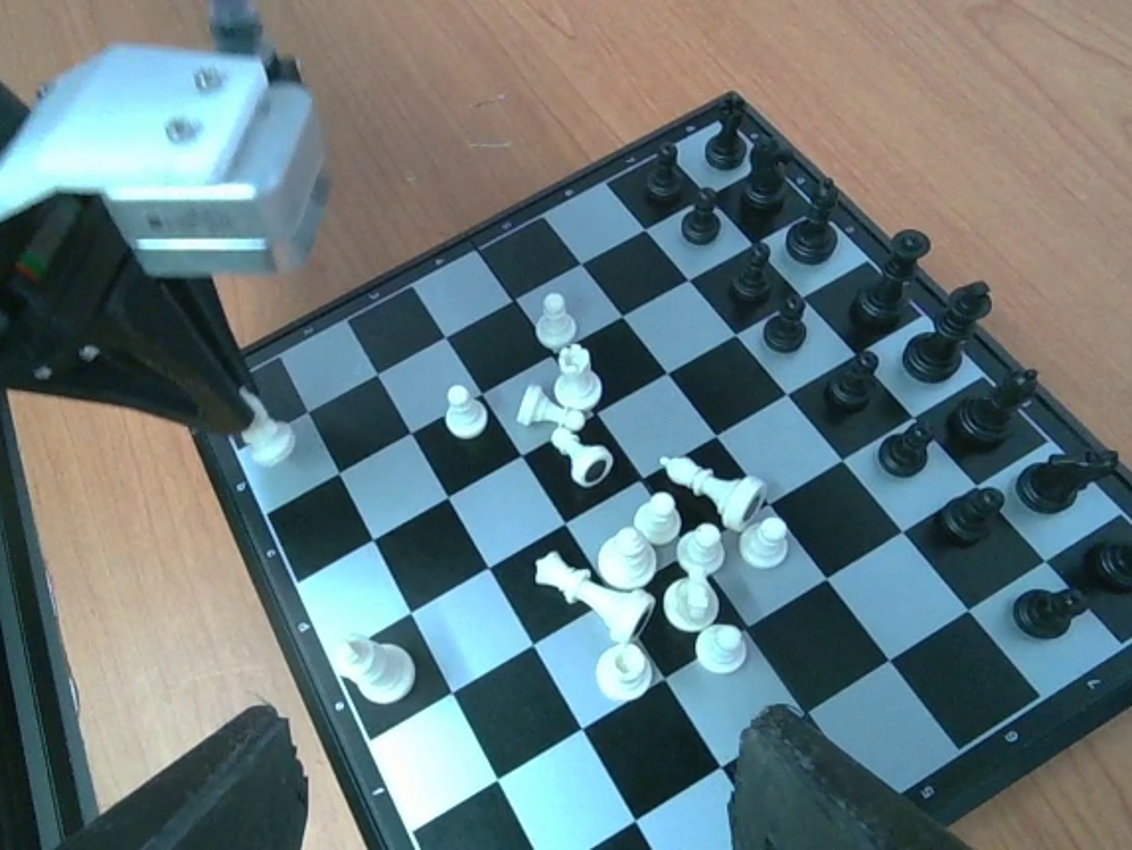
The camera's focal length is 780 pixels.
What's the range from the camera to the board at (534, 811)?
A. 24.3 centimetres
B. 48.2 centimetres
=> A
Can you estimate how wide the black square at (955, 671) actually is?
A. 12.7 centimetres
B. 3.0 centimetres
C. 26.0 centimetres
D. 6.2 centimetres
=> B
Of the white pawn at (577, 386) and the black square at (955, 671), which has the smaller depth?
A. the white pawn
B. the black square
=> B
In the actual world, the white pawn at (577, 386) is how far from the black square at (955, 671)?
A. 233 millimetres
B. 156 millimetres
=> B
